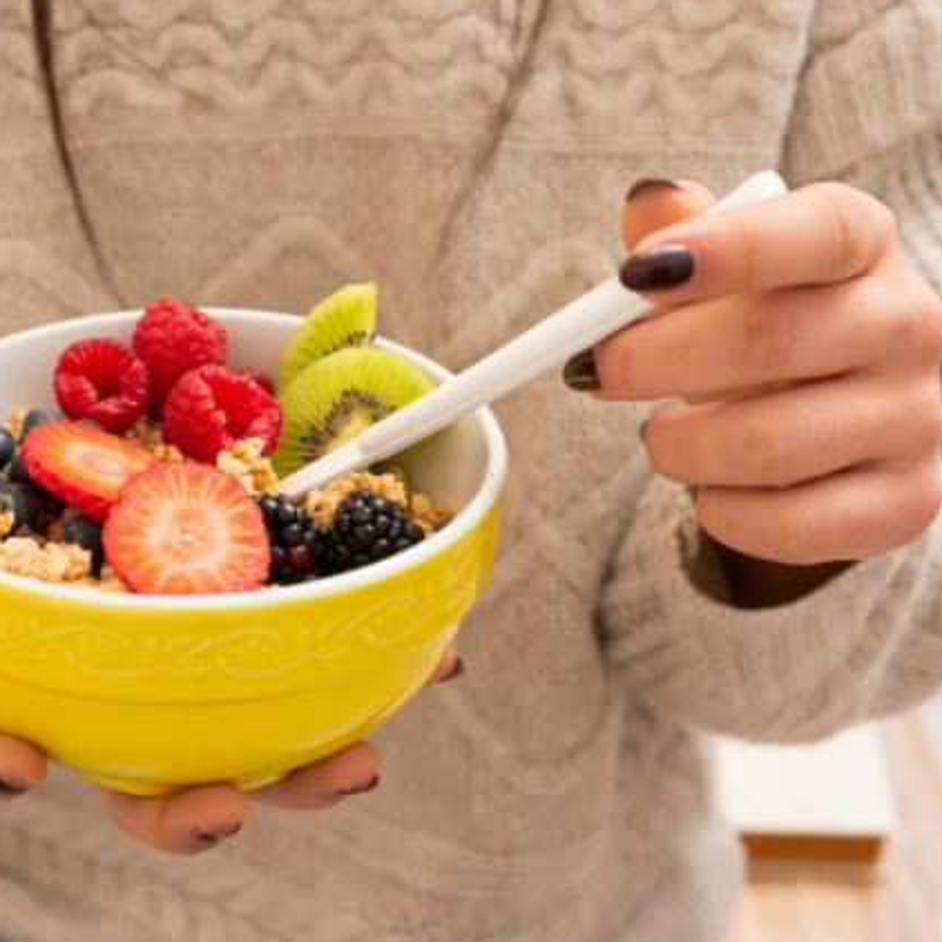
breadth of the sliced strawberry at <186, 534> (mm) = 37
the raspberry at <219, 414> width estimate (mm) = 24
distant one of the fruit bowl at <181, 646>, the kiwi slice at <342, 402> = kiwi slice
